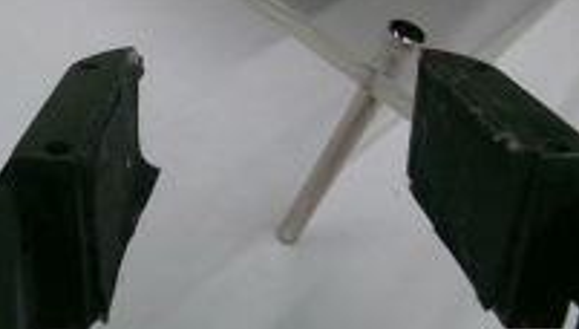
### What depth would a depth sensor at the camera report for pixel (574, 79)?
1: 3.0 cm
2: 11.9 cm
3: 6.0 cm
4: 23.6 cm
4

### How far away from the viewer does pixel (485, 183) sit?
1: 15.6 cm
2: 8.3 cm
2

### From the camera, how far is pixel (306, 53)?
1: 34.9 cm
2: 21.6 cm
2

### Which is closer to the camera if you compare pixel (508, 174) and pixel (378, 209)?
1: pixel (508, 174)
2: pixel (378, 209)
1

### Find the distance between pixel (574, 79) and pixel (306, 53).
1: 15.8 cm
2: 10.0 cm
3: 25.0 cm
2

